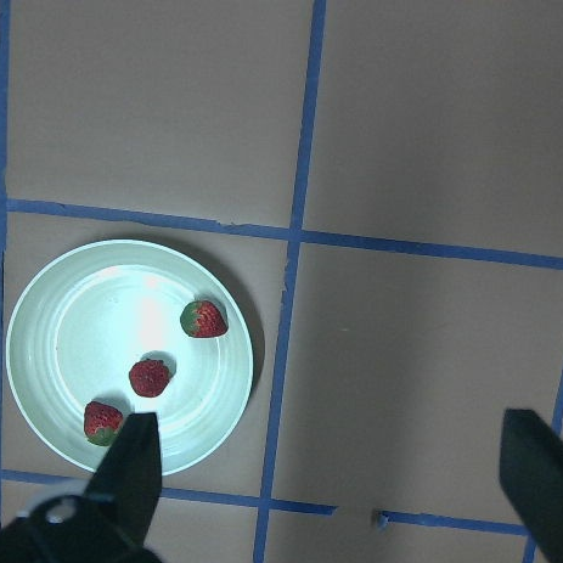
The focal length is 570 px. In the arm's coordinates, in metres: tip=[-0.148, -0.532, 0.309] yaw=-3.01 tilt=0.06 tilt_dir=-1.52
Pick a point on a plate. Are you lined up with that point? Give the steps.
Plate: pixel (84, 341)
Spot straight below the gripper: (309, 281)
Gap right in the picture ≈ -0.186 m
Gap up in the picture ≈ -0.048 m
Picture right, in the arm's axes = (cos(yaw), sin(yaw)) = (cos(-3.01), sin(-3.01)) = (-0.991, -0.131)
Picture up, in the arm's axes = (-sin(yaw), cos(yaw)) = (0.131, -0.991)
Move = gap right · picture right + gap up · picture up = -0.186 · (-0.991, -0.131) + (-0.048) · (0.131, -0.991) = (0.178, 0.072) m
Goal = tip + move = (-0.148, -0.532) + (0.178, 0.072) = (0.030, -0.460) m
Distance to move = √(0.178² + 0.072²) = 0.192 m
Lined up (within 0.02 m)? 0.192 ≥ 0.02, so no
